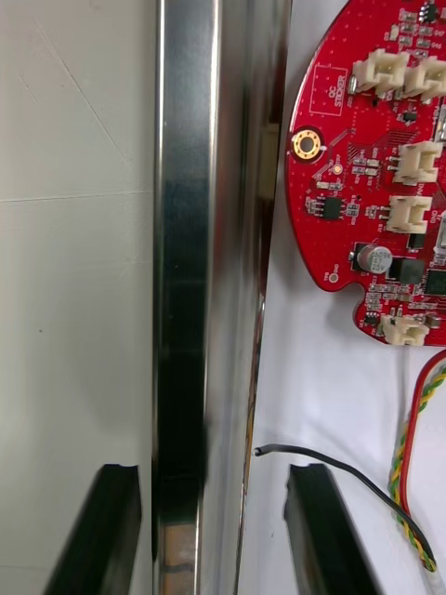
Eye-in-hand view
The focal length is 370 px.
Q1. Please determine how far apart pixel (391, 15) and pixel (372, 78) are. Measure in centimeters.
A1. about 1.6 centimeters

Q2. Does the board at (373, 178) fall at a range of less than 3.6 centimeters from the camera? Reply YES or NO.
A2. NO

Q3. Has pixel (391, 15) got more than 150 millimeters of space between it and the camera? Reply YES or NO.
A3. NO

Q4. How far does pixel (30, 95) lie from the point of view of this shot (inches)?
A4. about 3.6 inches

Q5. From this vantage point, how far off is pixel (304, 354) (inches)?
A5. about 4.2 inches

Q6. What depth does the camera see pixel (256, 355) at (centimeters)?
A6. about 10.7 centimeters

